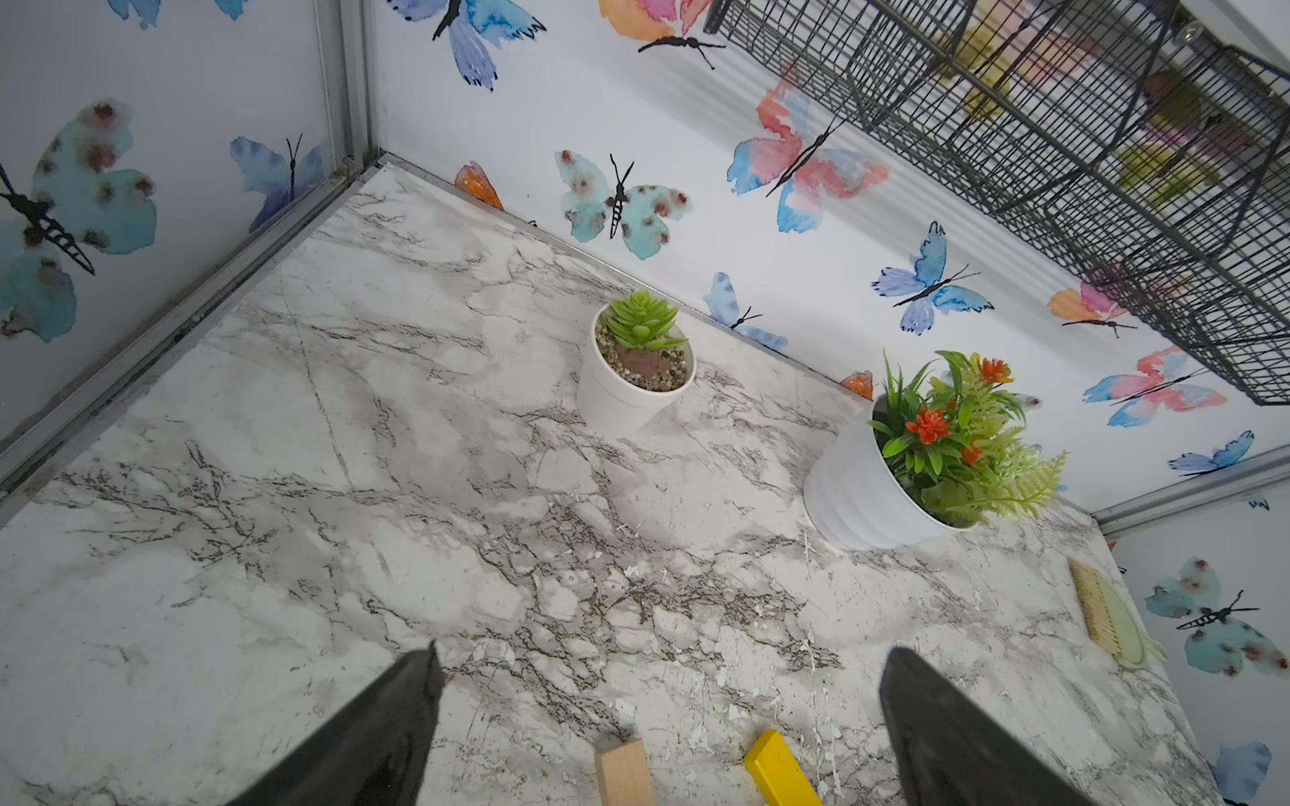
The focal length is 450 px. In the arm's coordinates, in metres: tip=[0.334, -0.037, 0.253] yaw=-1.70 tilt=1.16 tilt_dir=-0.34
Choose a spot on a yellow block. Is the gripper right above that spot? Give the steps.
Yellow block: pixel (768, 770)
Going straight down, the gripper lands at: (479, 735)
Offset right in the picture ~ 0.195 m
Offset up in the picture ~ -0.016 m
Picture right, in the arm's axes = (cos(yaw), sin(yaw)) = (cos(-1.70), sin(-1.70)) = (-0.129, -0.992)
Picture up, in the arm's axes = (-sin(yaw), cos(yaw)) = (0.992, -0.129)
Move = offset right * picture right + offset up * picture up = 0.195 * (-0.129, -0.992) + (-0.016) * (0.992, -0.129) = (-0.041, -0.191) m
Target = tip + move = (0.334, -0.037) + (-0.041, -0.191) = (0.293, -0.228) m
Length of the move = sqrt((-0.041)**2 + (-0.191)**2) = 0.195 m
Lined up (within 0.02 m)? 0.195 >= 0.02, so no
